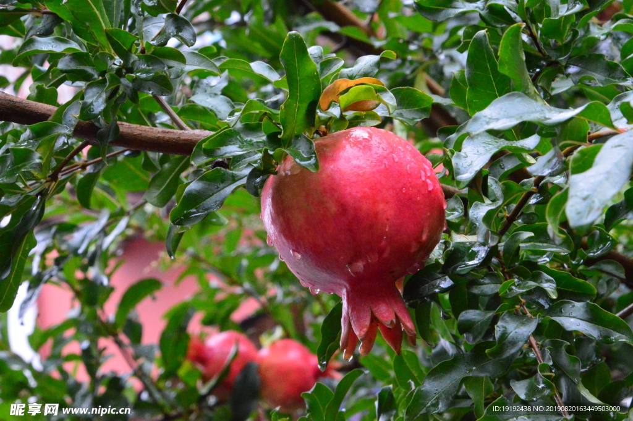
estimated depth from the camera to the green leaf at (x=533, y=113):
341 mm
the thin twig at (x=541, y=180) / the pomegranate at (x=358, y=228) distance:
109 mm
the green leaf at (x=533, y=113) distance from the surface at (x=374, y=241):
90 mm
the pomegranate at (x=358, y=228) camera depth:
374 mm
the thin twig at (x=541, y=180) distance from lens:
423 mm
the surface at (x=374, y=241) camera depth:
377 mm
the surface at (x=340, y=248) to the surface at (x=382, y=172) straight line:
40 mm
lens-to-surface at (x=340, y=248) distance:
378 mm
